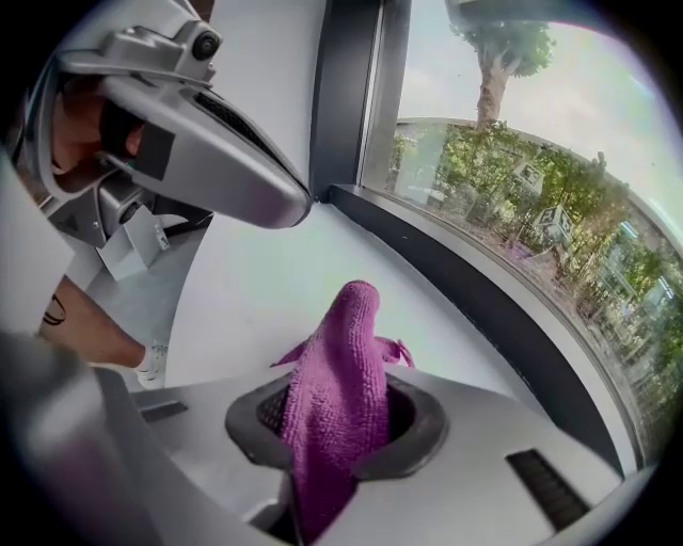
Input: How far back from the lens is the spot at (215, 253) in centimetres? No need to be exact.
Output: 21 cm
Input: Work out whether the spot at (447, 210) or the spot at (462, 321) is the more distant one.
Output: the spot at (447, 210)
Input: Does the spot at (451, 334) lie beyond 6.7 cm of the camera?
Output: yes
